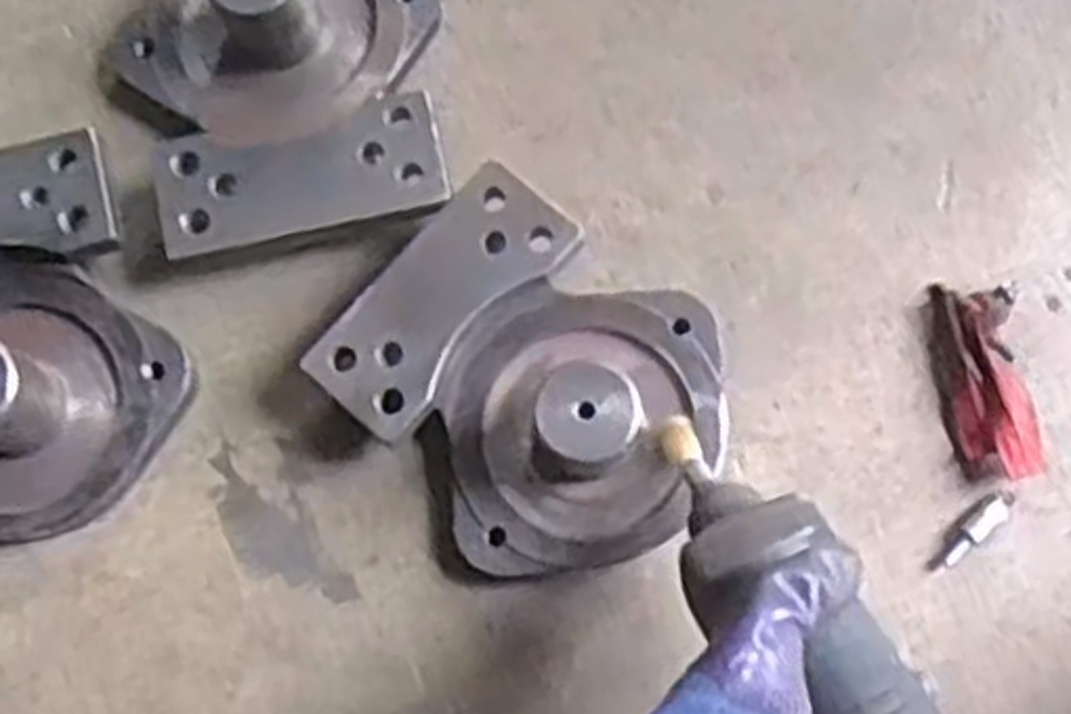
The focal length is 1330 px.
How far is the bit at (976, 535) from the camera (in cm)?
67.4
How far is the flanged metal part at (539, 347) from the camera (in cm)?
66.0
